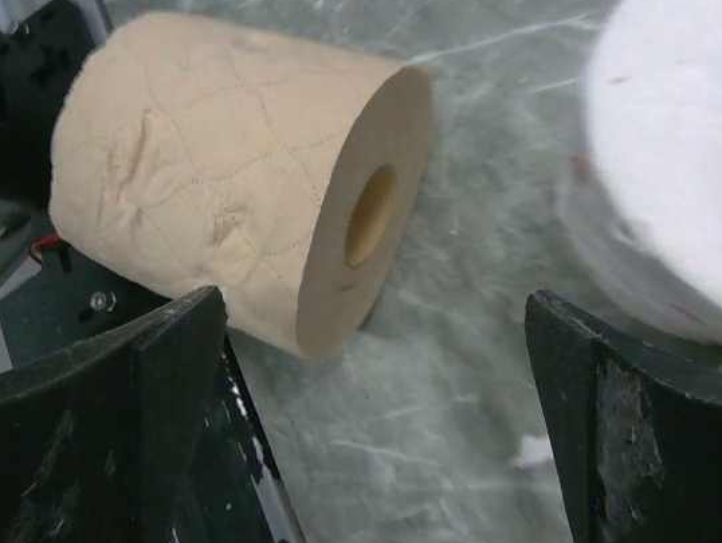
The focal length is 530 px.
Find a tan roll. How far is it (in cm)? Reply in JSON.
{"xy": [248, 163], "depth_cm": 16.1}
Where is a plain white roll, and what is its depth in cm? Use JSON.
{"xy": [687, 200], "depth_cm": 11.3}
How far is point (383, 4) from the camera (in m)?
0.268
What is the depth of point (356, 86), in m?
0.164
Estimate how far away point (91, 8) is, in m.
0.319
